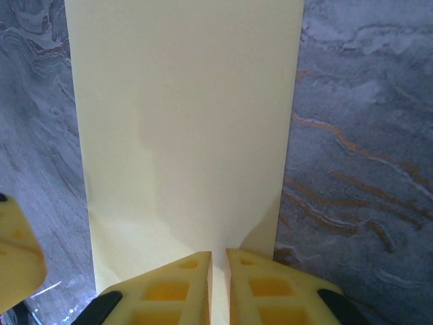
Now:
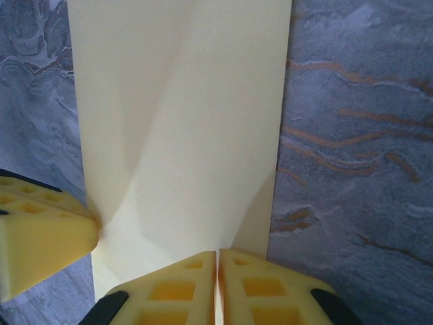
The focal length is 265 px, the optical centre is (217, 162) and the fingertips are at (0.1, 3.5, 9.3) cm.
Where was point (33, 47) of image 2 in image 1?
[37, 26]
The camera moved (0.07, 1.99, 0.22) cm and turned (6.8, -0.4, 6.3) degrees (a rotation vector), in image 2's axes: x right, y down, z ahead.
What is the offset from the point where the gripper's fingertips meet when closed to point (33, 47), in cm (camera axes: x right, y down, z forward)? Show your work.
Same point in image 1: (37, 26)
Lens distortion: small
Corrected for the turn = (37, 26) rotated by (-6.8, 0.4, -6.3) degrees = (37, 83)
Parallax in y = 83 - 47 = 36 px
Pixels from centre = 83 - 162 = -79 px
Depth = (focal length × move down - pixels from centre × move ahead) / parallax = (265 × 1.99 - (-79) × 0.22) / 36 = (527.35 - (-17.38)) / 36 = 544.73 / 36 = 15.1 cm
Right of the camera = (x - centre x) × depth / focal length = (33 - 217) × 15.1 / 265 = -10.5 cm
Down from the camera = (y - centre y) × depth / focal length = (47 - 162) × 15.1 / 265 = -6.6 cm
From the fingertips = (right, down, depth) - fingertips = (-10.5, -6.6, 15.1) - (0.1, 3.5, 9.3) = (-10.6, -10.1, 5.8) cm
Would the fingertips close on that exact spot? no
